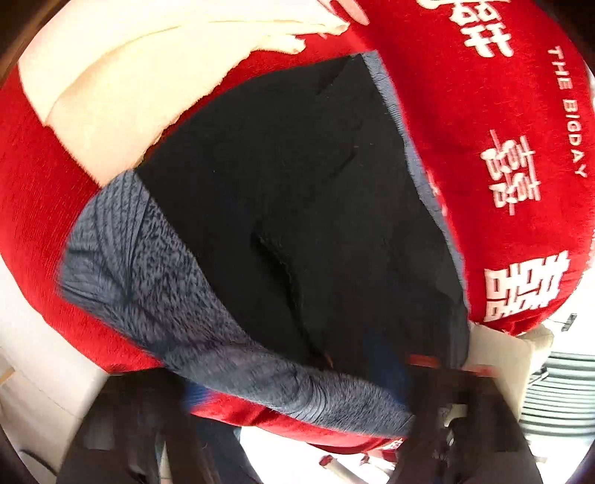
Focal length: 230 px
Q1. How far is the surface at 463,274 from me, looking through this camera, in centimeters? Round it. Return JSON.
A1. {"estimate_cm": 43}

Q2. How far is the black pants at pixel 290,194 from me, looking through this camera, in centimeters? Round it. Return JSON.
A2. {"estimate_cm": 14}

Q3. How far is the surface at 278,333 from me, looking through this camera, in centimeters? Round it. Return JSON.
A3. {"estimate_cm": 13}

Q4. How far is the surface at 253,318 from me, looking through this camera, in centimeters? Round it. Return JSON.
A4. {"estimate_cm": 12}

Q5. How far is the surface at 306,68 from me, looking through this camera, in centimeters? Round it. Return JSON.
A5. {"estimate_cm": 15}

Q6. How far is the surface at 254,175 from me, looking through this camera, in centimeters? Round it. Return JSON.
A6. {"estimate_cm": 12}

